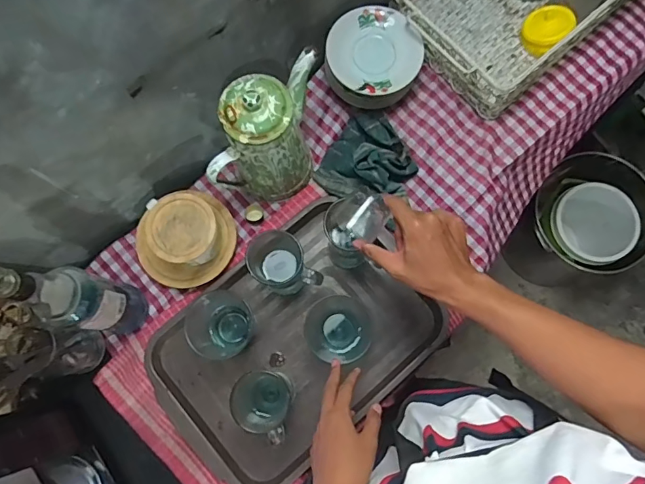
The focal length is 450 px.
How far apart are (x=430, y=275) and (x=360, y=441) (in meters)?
0.197

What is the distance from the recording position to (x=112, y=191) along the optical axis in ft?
2.255

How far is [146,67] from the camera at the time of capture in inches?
21.73

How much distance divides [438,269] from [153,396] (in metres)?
0.488

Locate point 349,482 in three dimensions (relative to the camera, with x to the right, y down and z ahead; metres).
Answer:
(0.028, 0.245, 0.448)

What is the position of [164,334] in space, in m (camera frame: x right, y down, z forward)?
(-0.247, 0.146, 0.711)

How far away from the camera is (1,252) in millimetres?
635

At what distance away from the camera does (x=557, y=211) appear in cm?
123.4

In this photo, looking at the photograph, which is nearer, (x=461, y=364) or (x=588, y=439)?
(x=588, y=439)

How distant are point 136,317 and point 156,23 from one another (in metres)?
0.434

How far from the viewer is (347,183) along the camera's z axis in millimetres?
745

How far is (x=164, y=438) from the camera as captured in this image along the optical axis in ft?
2.237

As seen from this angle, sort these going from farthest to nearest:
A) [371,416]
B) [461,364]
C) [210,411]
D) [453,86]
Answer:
[461,364] > [453,86] > [210,411] > [371,416]

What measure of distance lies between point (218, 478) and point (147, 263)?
34.4cm

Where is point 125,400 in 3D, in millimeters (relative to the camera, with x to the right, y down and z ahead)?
(-305, 247, 700)

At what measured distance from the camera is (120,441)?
0.691 meters

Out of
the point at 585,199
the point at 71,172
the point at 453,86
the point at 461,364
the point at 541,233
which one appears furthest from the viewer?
the point at 461,364

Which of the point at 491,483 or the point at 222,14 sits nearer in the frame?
the point at 491,483

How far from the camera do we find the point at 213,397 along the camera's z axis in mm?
697

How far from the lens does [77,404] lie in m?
0.686

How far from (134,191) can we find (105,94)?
8.41 inches

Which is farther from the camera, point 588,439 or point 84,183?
point 84,183

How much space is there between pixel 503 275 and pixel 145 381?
1.194 metres
